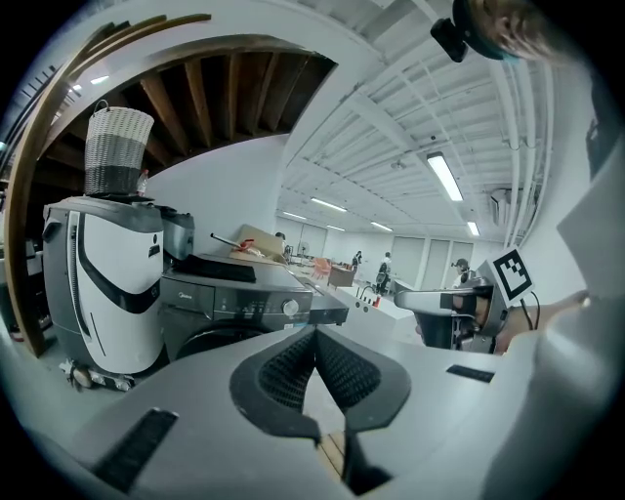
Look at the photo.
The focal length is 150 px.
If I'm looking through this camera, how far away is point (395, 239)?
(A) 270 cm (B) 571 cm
B
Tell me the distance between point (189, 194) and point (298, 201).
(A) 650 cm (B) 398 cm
B
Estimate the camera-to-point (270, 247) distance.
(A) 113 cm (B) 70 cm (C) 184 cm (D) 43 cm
C
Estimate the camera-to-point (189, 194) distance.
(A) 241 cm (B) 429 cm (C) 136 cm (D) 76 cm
C
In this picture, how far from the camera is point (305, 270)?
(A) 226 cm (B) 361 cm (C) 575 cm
C
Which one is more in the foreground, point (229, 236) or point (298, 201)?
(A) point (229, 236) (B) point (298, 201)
A
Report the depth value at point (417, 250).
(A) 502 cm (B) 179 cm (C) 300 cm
A
